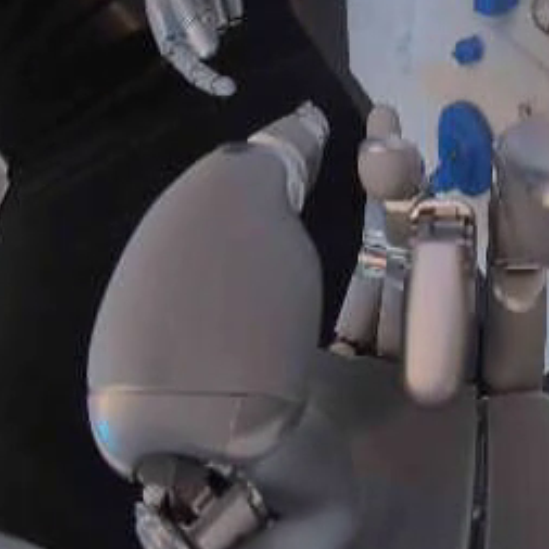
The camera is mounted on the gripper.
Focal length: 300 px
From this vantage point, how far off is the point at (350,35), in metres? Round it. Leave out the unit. 0.31
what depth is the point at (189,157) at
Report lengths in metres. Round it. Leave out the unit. 0.83
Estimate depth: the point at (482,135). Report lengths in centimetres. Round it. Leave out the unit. 15
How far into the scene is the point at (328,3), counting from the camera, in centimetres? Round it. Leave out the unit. 34
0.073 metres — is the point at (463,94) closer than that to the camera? nope
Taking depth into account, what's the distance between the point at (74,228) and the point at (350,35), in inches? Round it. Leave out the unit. 37
